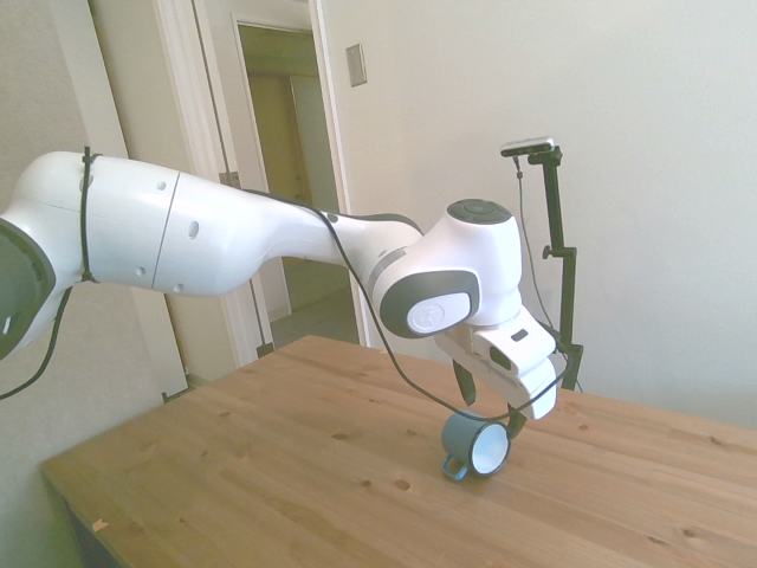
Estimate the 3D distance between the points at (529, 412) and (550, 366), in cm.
6.5
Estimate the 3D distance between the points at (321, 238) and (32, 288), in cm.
28.3
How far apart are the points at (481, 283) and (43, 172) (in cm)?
40.1
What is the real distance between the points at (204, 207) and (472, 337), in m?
0.332
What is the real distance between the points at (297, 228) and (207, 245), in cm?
14.9
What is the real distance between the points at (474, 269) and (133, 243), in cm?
31.9
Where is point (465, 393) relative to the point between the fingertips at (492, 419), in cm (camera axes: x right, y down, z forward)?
-3.8, -3.5, 1.3
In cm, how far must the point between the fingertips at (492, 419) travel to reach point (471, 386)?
5.7
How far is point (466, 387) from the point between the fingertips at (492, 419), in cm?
6.0
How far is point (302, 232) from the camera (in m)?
0.527
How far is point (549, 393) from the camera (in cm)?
54.7
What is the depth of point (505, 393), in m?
0.593
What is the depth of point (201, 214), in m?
0.381
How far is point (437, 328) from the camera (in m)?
0.500
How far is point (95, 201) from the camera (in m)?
0.356
